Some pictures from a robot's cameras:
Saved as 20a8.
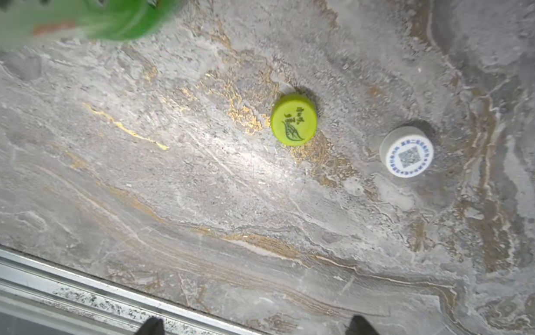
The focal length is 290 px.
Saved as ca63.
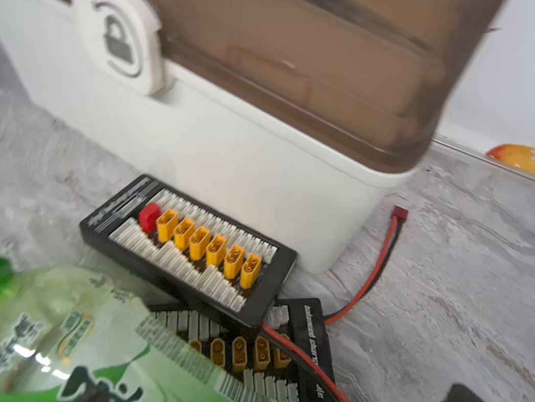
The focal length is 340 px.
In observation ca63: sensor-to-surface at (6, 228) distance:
260 mm.
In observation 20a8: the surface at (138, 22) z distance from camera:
139 mm.
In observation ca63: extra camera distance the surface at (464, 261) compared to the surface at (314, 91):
145 mm.
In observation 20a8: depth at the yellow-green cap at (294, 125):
186 mm.
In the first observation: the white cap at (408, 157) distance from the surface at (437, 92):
41 mm.
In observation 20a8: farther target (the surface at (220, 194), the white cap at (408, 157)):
The surface at (220, 194).
